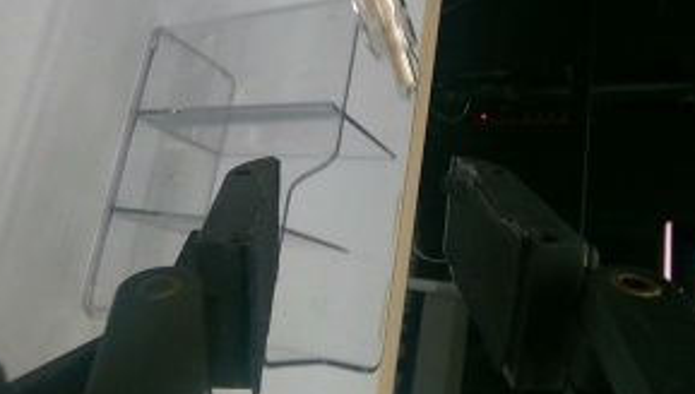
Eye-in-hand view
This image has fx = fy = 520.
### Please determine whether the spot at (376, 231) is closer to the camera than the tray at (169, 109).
no

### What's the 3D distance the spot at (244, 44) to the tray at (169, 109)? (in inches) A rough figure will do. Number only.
2

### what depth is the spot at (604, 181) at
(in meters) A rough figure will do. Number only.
2.12

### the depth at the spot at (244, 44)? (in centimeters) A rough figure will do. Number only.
25

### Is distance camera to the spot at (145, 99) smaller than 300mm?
yes

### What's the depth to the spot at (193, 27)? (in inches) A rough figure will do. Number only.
9

